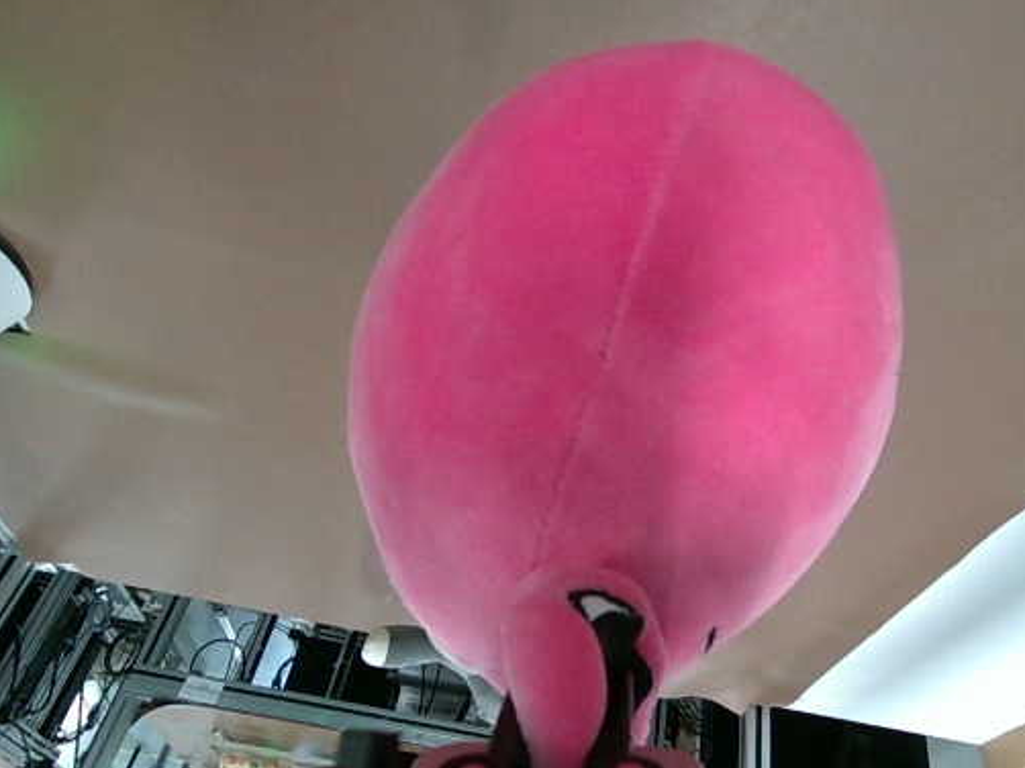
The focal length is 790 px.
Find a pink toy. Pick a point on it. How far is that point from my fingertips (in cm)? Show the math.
Where the fingertips would meet: at (571, 749), depth ~ 16.4 cm
Pink toy: at (625, 358), depth ~ 15.7 cm
Ahead = object depth - fingertip depth = 15.7 - 16.4 = -0.7 cm
Right of the fingertips ~ 1.1 cm
Down from the fingertips ~ -8.0 cm
Distance = sqrt(ahead**2 + right**2 + down**2) = sqrt((-0.7)**2 + 1.1**2 + (-8.0)**2) = 8.1 cm
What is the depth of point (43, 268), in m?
0.648
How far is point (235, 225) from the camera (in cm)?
59.3
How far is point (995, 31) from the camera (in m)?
0.429
